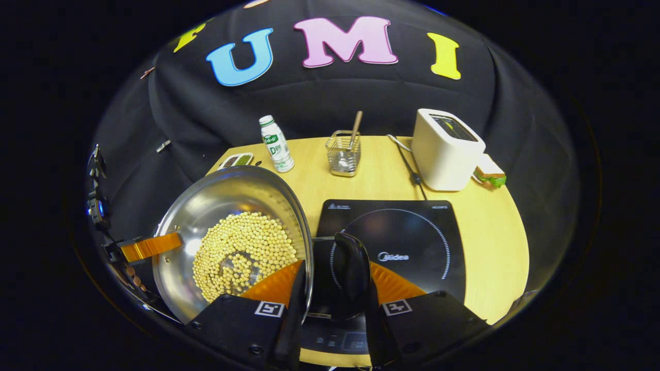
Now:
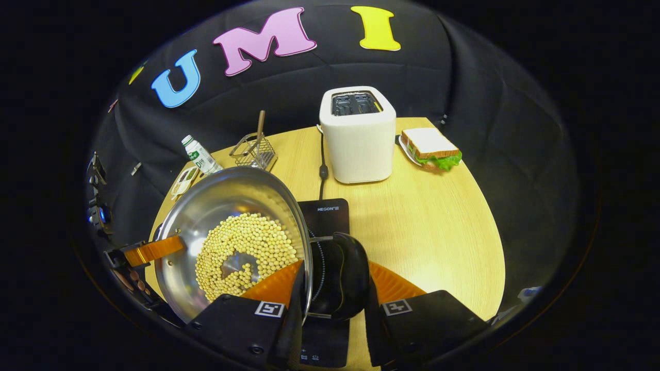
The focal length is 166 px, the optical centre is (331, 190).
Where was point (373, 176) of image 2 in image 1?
[454, 187]
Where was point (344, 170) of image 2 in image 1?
[436, 179]
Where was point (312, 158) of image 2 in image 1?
[396, 164]
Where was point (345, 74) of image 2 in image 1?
[415, 93]
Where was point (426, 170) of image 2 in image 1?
[483, 186]
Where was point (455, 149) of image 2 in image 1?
[502, 173]
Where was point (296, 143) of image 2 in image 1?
[374, 148]
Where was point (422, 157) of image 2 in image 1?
[484, 176]
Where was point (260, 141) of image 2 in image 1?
[354, 140]
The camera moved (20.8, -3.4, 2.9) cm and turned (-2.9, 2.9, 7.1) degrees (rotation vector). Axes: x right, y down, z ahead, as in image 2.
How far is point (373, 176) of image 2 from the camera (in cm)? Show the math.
Same point in image 1: (454, 187)
Lens distortion: too large to triangulate
Estimated depth ≈ 31.0 cm
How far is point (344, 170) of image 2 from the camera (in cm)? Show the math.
Same point in image 1: (436, 179)
Lens distortion: too large to triangulate
Estimated depth ≈ 30.4 cm
